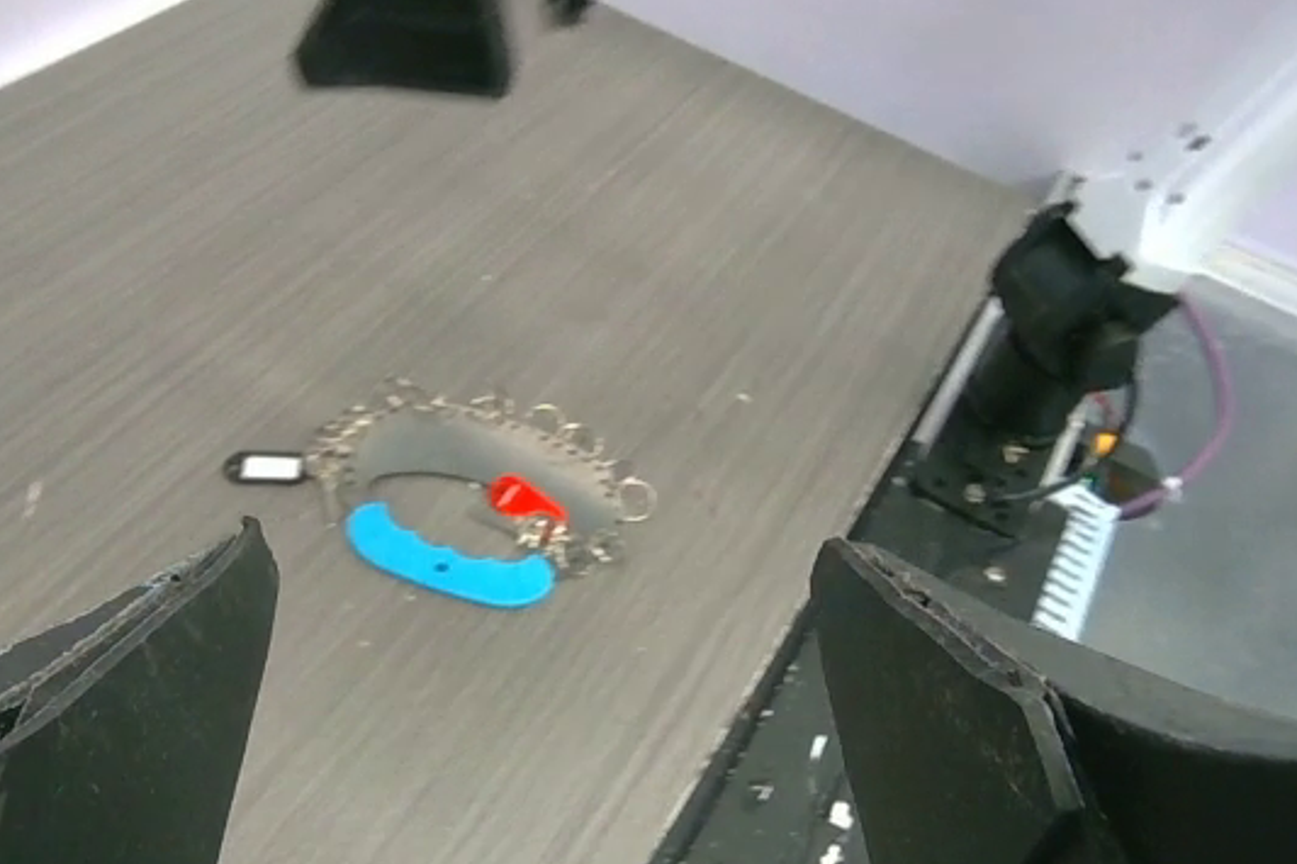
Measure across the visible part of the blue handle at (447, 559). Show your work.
True size ~ 11.5 cm
Edges: (347, 526), (548, 593)
Apparent size = sqrt((548 - 347)**2 + (593 - 526)**2) = 212 px
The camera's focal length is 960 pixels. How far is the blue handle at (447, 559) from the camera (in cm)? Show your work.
Depth = focal length * true size / apparent size = 960 * 11.5 / 212 = 52.1 cm
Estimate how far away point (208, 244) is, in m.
0.644
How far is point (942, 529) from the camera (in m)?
0.564
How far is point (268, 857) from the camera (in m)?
0.417
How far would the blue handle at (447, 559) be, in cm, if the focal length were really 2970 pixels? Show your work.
Depth = focal length * true size / apparent size = 2970 * 11.5 / 212 = 161.1 cm
